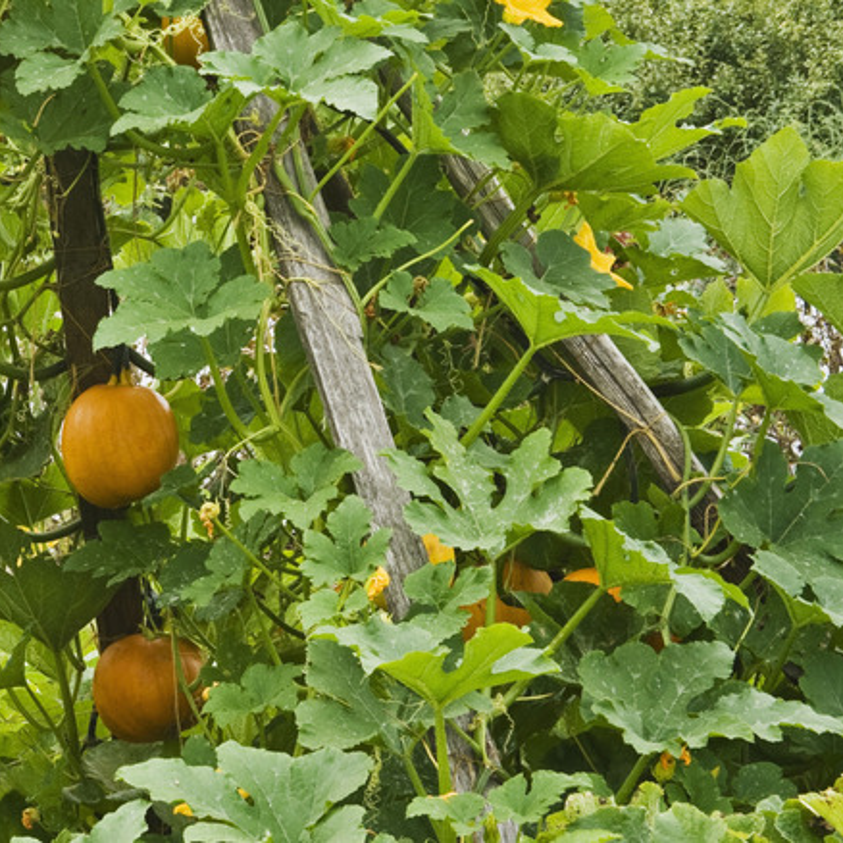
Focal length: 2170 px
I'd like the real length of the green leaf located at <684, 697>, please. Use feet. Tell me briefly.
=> The real-world length of the green leaf located at <684, 697> comes to approximately 1.2 feet.
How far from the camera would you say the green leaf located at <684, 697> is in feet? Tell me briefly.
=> The green leaf located at <684, 697> lies at roughly 9.5 feet from the camera.
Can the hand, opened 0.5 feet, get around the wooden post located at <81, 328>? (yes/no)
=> yes
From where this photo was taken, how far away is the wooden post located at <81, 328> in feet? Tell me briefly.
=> The z-distance from the camera to the wooden post located at <81, 328> is 12.5 feet.
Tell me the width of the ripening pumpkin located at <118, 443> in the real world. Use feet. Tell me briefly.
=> Width-wise, the ripening pumpkin located at <118, 443> comes in at 0.6 feet.
